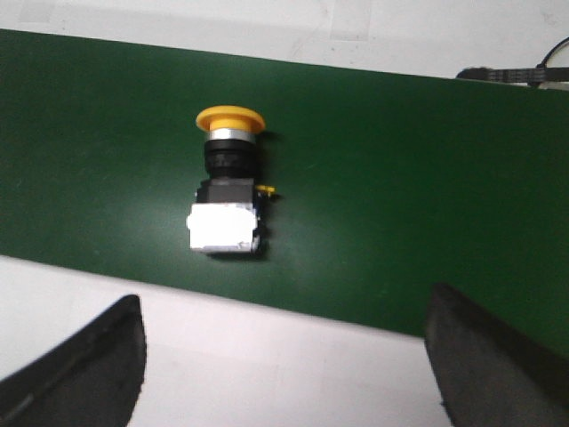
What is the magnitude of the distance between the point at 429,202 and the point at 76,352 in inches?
8.20

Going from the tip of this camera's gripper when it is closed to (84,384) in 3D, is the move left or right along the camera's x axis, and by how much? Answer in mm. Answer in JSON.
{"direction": "left", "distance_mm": 40}

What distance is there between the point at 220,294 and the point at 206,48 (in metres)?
0.222

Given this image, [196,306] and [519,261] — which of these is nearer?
[519,261]

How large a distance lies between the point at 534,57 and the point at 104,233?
337mm

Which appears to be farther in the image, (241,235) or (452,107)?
(452,107)

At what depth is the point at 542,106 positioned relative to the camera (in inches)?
10.13

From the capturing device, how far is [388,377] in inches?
11.49

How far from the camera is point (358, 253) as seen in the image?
0.246m

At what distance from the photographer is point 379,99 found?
0.882ft

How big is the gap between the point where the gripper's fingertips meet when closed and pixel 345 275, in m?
0.132

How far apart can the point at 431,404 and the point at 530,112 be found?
0.626 feet

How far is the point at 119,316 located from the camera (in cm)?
9.9

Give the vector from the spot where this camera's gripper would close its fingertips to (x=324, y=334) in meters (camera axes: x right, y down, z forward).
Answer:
(0.026, 0.058, 0.187)

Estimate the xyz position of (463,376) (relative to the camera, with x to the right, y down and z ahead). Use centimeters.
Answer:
(4.0, 3.8, 9.7)

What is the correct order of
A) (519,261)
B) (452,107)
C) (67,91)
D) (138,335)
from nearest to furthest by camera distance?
1. (138,335)
2. (519,261)
3. (452,107)
4. (67,91)

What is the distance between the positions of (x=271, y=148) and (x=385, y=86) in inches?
3.13

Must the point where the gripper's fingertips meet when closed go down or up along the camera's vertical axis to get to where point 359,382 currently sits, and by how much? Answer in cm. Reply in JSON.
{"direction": "down", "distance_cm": 8.7}

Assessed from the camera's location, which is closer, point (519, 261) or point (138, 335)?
point (138, 335)

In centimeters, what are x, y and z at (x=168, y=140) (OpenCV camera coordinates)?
(-7.1, -3.9, 27.6)

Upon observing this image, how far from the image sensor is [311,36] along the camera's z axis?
14.39 inches

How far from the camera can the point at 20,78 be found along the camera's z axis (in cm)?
29.8

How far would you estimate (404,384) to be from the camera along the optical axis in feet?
0.951

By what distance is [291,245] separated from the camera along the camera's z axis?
0.252 metres

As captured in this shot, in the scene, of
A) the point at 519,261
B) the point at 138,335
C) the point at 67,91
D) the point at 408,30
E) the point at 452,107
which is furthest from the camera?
the point at 408,30

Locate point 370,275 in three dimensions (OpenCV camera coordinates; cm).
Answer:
(4.9, 4.0, 24.2)

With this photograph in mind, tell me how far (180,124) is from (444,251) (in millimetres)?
175
